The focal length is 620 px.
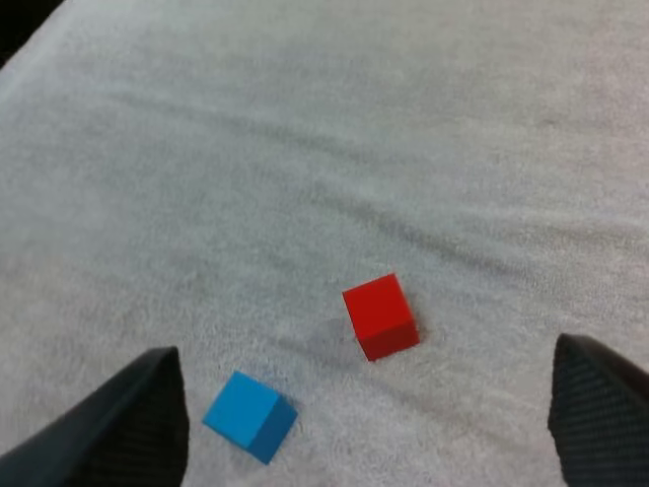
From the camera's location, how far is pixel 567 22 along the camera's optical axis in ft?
1.81

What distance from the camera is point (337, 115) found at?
562 mm

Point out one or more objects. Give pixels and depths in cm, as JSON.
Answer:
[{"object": "blue cube", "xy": [249, 416], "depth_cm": 38.3}, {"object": "red cube", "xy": [381, 317], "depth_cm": 40.1}]

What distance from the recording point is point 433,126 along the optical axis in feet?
1.72

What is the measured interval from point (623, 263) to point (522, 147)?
124 mm

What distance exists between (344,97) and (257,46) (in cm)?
13.7

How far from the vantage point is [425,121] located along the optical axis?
53.1 centimetres

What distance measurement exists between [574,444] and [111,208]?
0.53 metres

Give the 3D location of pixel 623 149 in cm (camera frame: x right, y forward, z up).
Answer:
(21.8, 46.5, 7.7)

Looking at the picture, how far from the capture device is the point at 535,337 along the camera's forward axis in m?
0.41

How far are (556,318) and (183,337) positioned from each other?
0.27 metres

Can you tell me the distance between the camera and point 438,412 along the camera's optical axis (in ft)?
1.30

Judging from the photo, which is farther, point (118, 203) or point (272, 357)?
point (118, 203)

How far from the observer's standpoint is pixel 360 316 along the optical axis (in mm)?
405

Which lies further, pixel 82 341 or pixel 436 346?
pixel 82 341

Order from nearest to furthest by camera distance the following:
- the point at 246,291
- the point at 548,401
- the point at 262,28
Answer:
the point at 548,401
the point at 246,291
the point at 262,28

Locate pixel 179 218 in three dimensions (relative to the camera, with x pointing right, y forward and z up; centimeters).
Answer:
(-13.3, 54.3, 3.0)

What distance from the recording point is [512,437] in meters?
0.38
